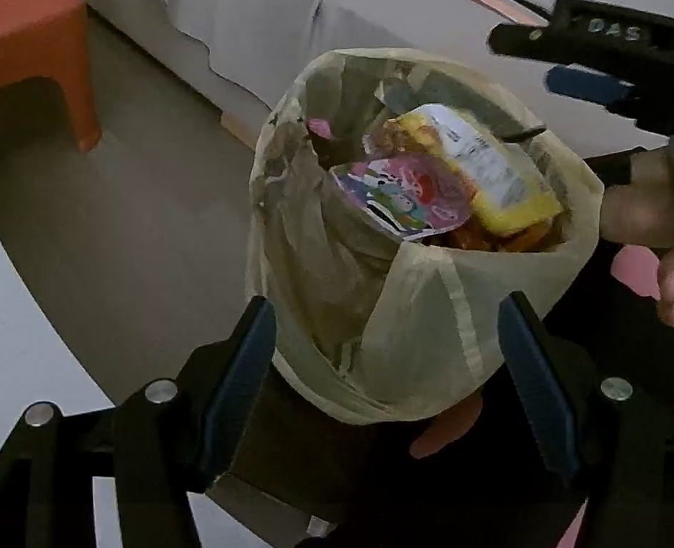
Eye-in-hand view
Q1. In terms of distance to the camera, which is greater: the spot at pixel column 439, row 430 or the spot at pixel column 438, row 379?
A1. the spot at pixel column 439, row 430

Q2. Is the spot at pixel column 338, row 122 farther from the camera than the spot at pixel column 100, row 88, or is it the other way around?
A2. the spot at pixel column 100, row 88

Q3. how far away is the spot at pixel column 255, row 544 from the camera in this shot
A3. roughly 19.6 cm

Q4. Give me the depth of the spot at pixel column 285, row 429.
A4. roughly 37.1 cm

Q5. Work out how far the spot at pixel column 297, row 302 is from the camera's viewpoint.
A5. roughly 25.5 cm

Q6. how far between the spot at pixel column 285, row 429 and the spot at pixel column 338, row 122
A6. roughly 26.1 cm

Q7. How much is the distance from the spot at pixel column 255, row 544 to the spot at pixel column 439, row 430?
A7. roughly 14.6 cm

